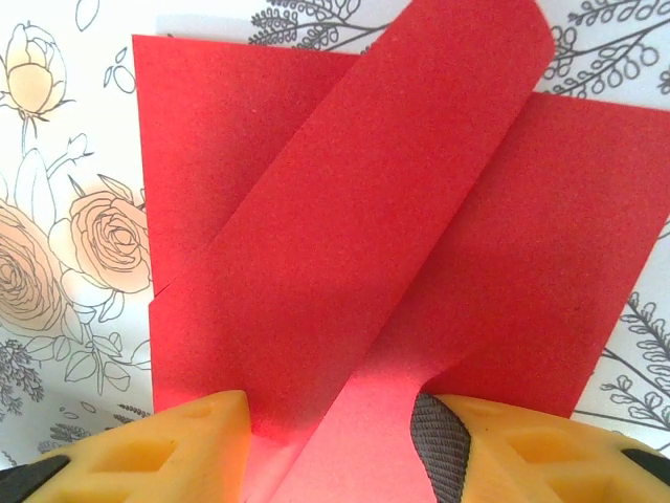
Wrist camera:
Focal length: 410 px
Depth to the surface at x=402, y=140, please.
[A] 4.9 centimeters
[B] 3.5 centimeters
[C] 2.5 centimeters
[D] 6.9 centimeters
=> [D] 6.9 centimeters
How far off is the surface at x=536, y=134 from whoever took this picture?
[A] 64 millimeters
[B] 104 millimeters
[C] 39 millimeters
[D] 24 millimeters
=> [A] 64 millimeters
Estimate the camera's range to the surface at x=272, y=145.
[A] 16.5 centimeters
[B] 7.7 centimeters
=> [B] 7.7 centimeters
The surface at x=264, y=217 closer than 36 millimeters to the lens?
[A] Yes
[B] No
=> [B] No
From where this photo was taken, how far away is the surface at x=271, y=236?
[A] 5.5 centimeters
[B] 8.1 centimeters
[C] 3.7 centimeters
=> [B] 8.1 centimeters
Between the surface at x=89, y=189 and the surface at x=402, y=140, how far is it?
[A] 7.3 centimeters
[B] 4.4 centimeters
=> [A] 7.3 centimeters
